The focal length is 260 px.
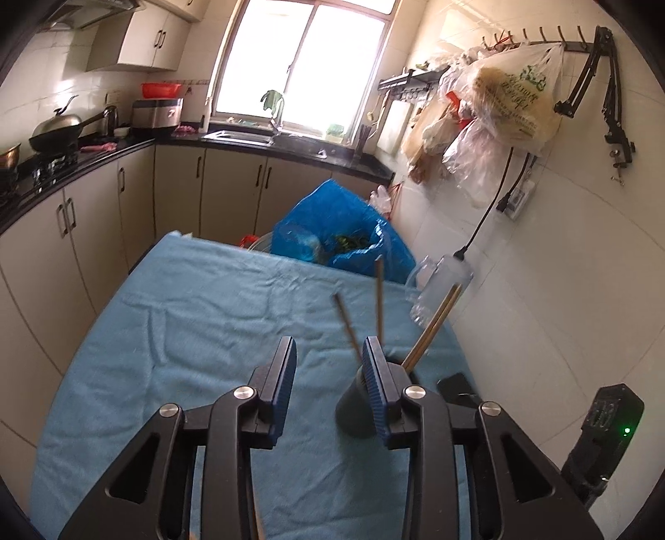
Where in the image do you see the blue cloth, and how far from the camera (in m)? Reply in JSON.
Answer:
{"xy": [187, 324], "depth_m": 0.355}

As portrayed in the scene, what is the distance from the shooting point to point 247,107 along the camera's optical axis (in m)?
1.58

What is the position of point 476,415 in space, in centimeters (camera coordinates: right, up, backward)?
(4.8, -4.5, -6.4)

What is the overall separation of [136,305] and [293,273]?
326mm

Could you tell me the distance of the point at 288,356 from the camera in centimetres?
10.1

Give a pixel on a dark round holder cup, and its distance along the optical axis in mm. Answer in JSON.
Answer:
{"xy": [353, 408], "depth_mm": 272}

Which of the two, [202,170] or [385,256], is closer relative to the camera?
[385,256]

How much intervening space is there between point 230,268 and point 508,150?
2.510 ft

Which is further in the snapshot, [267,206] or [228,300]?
[267,206]

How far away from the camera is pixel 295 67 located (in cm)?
141.1

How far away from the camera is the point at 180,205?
53.65 inches

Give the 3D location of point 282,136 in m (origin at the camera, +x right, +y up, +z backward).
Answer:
(-0.290, 0.850, -1.354)

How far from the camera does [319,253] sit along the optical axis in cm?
81.3

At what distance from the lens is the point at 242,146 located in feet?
3.95

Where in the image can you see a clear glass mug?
(440, 286)

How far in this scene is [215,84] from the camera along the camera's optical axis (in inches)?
55.12

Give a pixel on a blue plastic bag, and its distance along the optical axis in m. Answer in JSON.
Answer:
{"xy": [344, 229], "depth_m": 0.843}

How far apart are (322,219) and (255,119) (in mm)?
1465

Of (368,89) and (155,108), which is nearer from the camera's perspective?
(155,108)

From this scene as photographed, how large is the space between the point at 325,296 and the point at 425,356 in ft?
0.77

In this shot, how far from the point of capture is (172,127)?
45.62 inches
